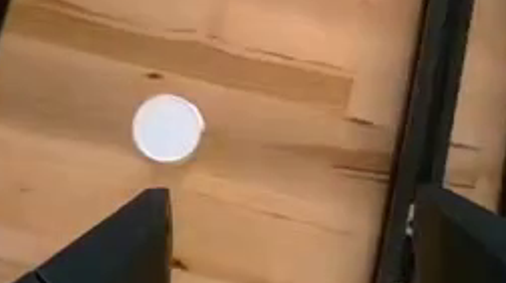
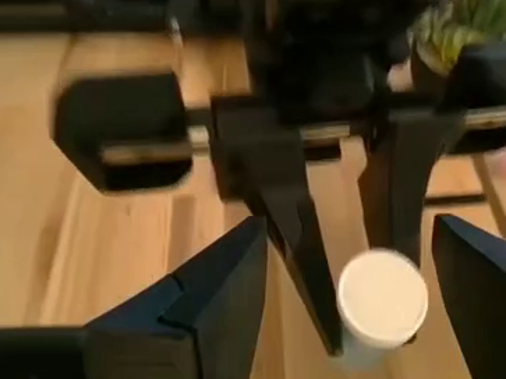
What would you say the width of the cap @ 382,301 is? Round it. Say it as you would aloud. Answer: three centimetres
